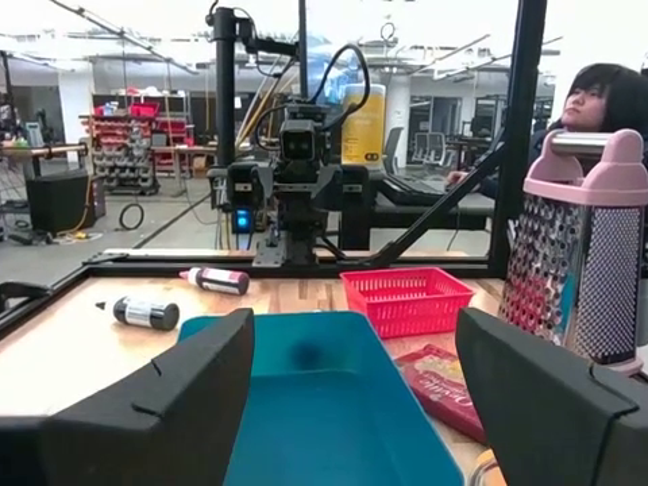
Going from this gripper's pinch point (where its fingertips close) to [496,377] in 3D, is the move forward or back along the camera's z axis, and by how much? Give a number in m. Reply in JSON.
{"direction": "back", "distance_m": 0.021}

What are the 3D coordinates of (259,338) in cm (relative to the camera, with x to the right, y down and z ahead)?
(-6.6, 9.8, 45.0)

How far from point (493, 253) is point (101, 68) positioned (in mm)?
5117

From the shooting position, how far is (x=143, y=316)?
21.63 inches

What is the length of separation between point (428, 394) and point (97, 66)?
17.694 ft

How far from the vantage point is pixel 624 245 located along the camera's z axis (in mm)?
422

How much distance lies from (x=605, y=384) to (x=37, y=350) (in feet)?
1.902

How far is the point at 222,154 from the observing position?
1.163 meters

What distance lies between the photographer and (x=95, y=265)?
2.462ft

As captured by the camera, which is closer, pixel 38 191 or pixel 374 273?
pixel 374 273

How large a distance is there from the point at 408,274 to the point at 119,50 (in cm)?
504.9

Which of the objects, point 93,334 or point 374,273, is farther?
point 374,273

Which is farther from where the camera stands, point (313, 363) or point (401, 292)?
point (401, 292)

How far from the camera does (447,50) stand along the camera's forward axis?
4.177 meters

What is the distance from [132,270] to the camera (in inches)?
29.52

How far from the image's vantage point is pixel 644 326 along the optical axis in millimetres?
496

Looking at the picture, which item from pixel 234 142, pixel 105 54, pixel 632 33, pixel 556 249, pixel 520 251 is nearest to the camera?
pixel 556 249

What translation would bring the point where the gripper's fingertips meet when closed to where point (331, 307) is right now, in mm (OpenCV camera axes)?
(1, 74, 532)

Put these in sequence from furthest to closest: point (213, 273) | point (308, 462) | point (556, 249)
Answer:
point (213, 273) → point (556, 249) → point (308, 462)

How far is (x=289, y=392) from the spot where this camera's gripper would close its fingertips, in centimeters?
34.7

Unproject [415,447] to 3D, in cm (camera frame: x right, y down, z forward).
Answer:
(6.3, 14.3, 30.3)

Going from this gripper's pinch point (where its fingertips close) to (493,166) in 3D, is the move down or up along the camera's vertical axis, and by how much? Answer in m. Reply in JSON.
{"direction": "up", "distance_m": 0.148}

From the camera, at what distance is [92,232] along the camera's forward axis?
4.115 meters

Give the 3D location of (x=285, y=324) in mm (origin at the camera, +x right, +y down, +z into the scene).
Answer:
(-40, 85, 452)

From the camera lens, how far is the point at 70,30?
4.464m

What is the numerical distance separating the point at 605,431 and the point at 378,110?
3.658 ft

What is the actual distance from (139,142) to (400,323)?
4960 mm
